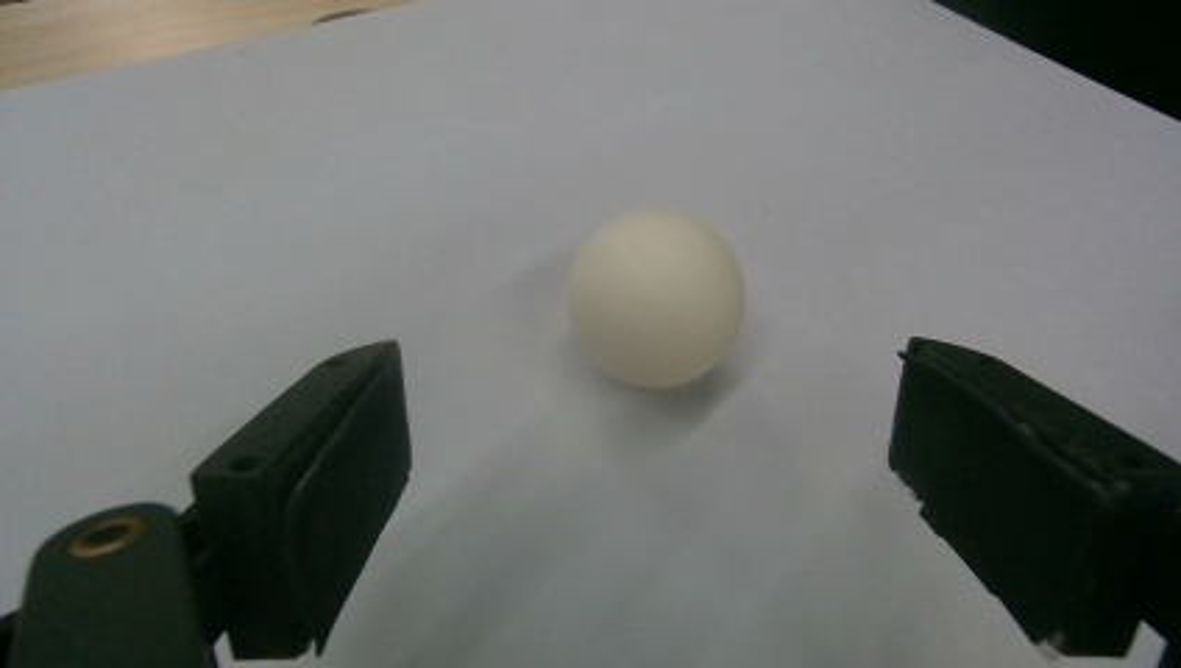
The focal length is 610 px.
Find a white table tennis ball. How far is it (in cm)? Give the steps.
Location: (658, 288)
Edge pixels: (569, 300), (742, 300)
Apparent size = 742 - 569 = 173 px
Real size ~ 3.7 cm
Distance from the camera = focal length * real size / apparent size = 610 * 3.7 / 173 = 13.0 cm
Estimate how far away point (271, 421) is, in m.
0.07
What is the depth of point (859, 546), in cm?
13.1
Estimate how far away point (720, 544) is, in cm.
12.7
